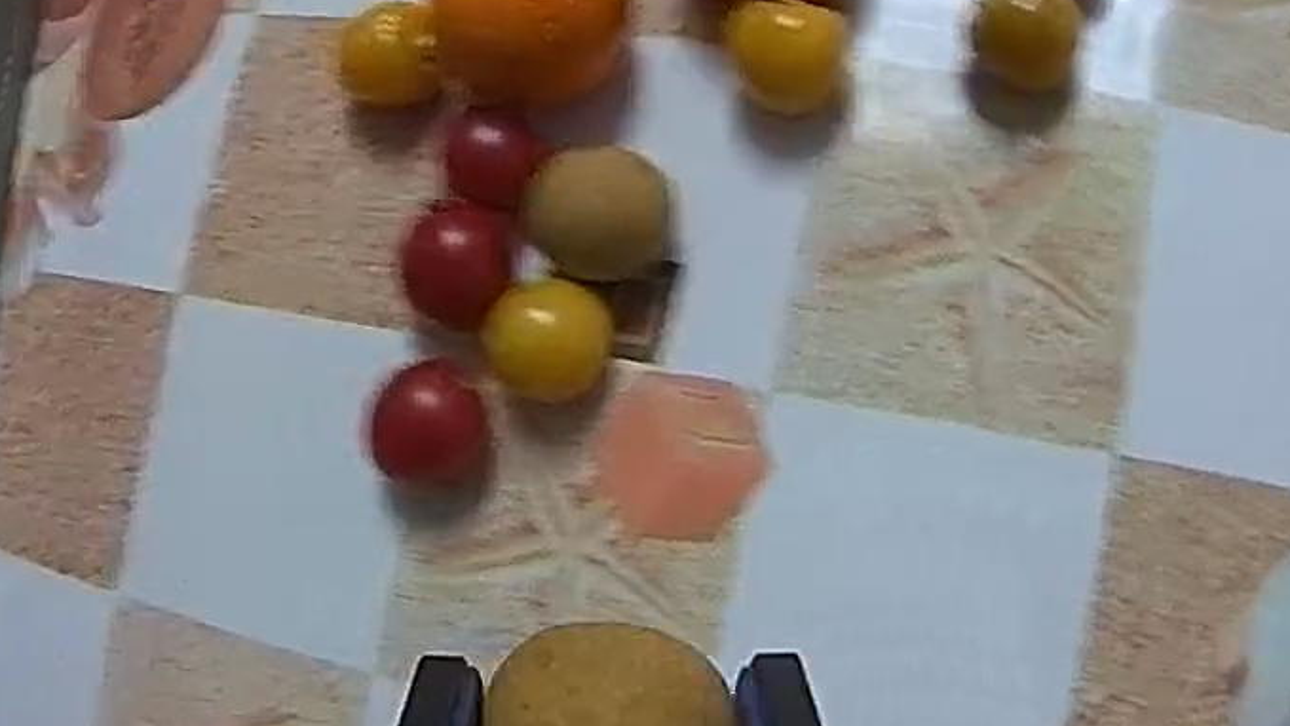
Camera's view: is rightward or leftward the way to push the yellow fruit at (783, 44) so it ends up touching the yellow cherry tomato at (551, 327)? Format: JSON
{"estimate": "leftward"}
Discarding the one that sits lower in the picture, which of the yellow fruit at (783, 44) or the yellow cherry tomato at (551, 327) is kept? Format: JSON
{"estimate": "the yellow fruit"}
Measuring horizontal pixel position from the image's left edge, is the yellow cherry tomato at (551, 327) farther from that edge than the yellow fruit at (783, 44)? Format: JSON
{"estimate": "no"}
